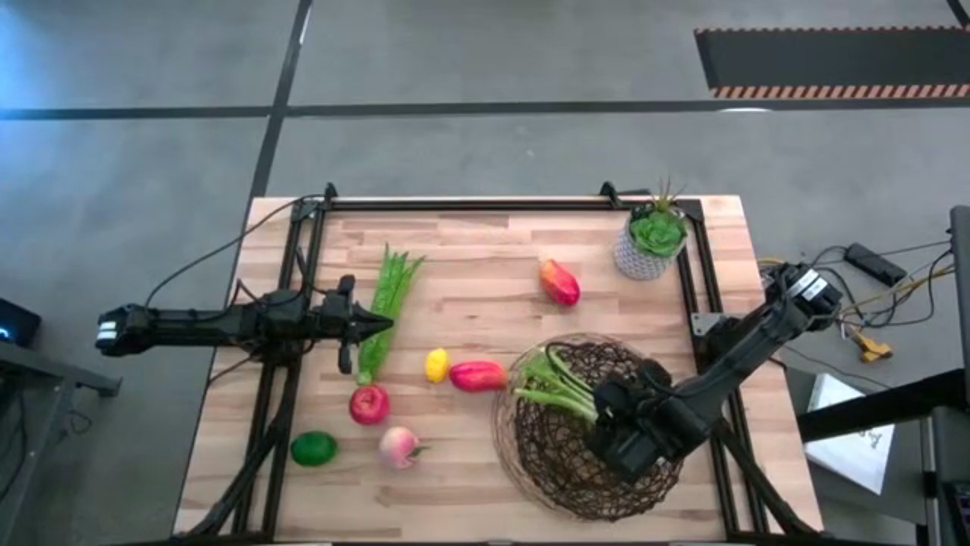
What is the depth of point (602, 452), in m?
0.760
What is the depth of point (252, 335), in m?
0.853
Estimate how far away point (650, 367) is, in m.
0.812
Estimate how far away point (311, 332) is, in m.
0.884
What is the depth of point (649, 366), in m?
0.814
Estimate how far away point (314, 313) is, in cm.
89.0
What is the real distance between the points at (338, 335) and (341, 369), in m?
0.067
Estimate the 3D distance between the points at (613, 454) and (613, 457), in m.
0.010
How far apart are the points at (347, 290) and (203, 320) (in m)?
0.250
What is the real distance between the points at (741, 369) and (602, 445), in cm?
24.8
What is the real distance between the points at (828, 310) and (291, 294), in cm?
82.2
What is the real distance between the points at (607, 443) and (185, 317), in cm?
74.7
